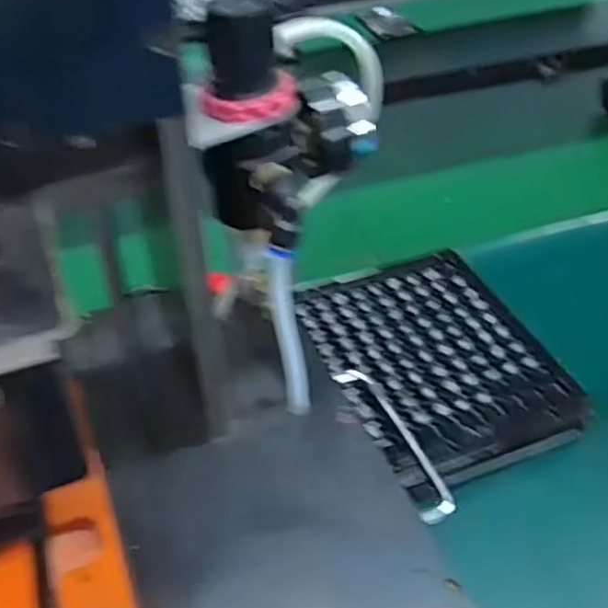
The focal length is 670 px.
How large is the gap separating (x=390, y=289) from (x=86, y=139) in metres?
0.310

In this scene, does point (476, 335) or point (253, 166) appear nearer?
point (253, 166)

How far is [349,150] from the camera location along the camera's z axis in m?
0.273

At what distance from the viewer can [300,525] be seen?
278mm

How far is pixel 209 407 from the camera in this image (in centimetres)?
28.7

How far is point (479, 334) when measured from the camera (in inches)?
18.47

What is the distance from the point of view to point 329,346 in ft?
1.501

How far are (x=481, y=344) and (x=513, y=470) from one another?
8.2cm

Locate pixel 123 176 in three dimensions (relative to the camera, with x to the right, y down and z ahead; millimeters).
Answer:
(-58, -41, 211)

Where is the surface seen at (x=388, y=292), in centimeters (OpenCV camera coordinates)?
(6.1, -0.9, 49.6)

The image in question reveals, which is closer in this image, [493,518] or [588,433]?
[493,518]

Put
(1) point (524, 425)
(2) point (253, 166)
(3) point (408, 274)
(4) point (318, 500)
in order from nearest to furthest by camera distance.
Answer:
(2) point (253, 166) < (4) point (318, 500) < (1) point (524, 425) < (3) point (408, 274)

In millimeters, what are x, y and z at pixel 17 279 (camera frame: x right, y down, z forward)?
(-76, -7, 171)

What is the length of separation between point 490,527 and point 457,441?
0.187 feet

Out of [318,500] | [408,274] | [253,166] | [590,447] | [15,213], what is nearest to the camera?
[15,213]

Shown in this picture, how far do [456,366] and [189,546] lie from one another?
0.766 ft

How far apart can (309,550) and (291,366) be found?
7.8 centimetres

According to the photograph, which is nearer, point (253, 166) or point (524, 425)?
point (253, 166)

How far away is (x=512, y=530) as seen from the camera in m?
0.419

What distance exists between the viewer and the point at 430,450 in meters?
0.404

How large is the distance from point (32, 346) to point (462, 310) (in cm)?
37.5

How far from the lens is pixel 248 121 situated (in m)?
0.240

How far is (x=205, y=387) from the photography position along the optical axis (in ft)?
0.929
